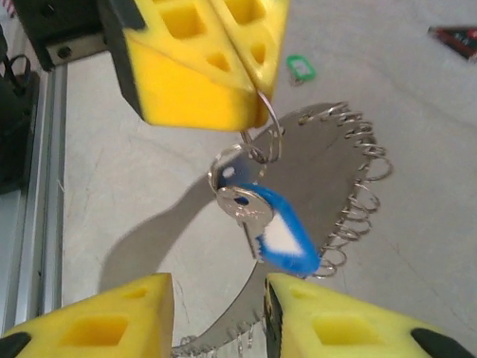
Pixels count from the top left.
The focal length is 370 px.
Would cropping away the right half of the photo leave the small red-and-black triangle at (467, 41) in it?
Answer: No
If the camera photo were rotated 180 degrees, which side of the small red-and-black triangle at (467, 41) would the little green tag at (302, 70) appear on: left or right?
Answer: Right
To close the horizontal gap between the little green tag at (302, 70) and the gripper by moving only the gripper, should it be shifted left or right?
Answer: Right
